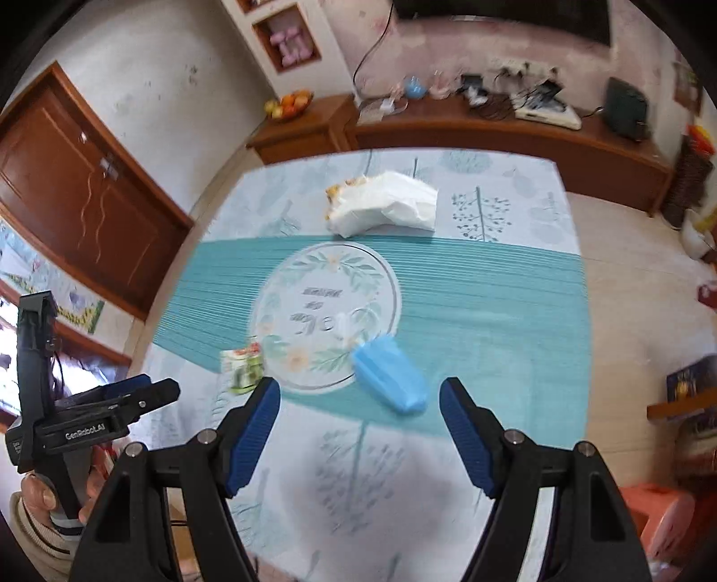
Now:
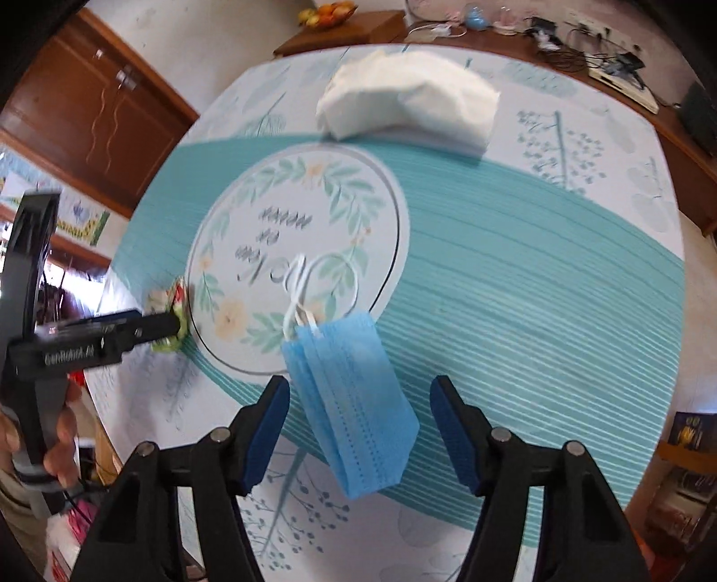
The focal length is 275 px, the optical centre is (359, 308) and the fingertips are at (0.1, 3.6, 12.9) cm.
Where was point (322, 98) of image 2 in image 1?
[332, 213]
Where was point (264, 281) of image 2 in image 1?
[318, 332]
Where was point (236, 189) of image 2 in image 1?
[278, 276]
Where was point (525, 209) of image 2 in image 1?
[462, 261]
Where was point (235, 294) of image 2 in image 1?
[298, 343]
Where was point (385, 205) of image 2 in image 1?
[383, 276]
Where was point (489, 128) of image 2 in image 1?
[433, 218]
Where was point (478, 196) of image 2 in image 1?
[434, 261]
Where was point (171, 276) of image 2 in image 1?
[234, 341]
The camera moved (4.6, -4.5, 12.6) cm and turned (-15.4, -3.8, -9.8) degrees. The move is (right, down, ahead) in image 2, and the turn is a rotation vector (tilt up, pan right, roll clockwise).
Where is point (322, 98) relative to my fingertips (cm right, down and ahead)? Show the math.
Same point in image 1: (332, 213)
Lens distortion: too large to triangulate
Estimated depth: about 16.6 cm
Right of the camera: about -2.9 cm
Down from the camera: about -16.3 cm
From the fingertips = (right, down, depth) - fingertips = (-2.9, -16.3, 16.6) - (0.1, 3.6, 12.9) = (-3.0, -19.9, 3.7) cm
Between the fingers? no
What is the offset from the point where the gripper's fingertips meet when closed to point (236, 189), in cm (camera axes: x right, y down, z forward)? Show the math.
Same point in image 1: (278, 276)
Lens distortion: too large to triangulate
Estimated depth: about 22.9 cm
Right of the camera: about -11.9 cm
Down from the camera: about -11.5 cm
From the fingertips = (right, down, depth) - fingertips = (-11.9, -11.5, 22.9) - (0.1, 3.6, 12.9) = (-12.0, -15.1, 10.0) cm
Between the fingers? no
